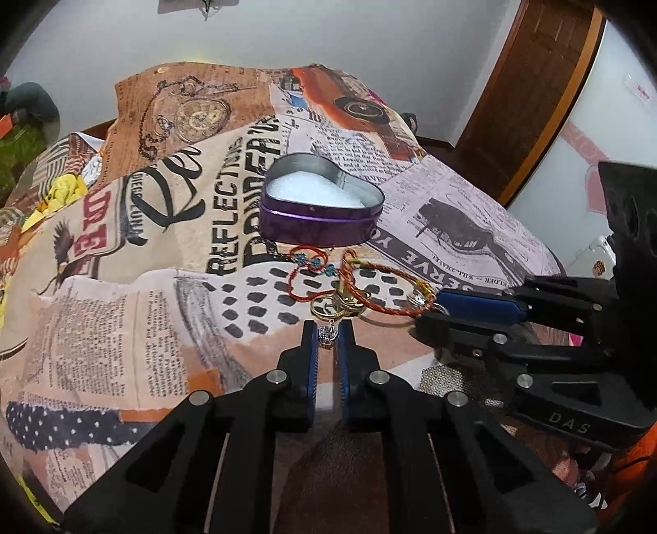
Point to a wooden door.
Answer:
[534,82]

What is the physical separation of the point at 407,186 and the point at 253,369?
0.259 m

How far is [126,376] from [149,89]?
59.5 centimetres

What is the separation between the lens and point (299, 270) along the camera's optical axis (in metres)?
0.165

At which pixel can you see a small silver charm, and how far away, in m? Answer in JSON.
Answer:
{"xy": [327, 335], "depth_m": 0.132}

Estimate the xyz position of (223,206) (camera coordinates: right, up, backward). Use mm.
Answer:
(-94, 53, -208)

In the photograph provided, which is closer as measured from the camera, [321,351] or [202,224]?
[321,351]

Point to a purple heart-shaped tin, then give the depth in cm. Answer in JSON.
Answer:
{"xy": [320, 222], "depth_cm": 17.0}

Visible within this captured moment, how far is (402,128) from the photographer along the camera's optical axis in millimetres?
605

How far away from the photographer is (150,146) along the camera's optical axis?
1.201ft

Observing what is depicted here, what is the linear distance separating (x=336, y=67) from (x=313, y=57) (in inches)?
6.40

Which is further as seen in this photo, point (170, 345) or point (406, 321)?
point (406, 321)

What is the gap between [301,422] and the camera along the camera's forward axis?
0.218 feet

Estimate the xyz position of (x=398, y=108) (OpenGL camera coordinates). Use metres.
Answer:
(0.511, 1.140, -1.531)

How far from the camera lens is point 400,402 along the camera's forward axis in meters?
0.065

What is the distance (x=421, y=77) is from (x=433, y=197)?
171.1 cm

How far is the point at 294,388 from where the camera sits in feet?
0.249

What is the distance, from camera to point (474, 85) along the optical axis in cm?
142.8

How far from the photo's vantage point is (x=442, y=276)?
18.7 cm

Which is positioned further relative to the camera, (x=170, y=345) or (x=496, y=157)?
(x=496, y=157)
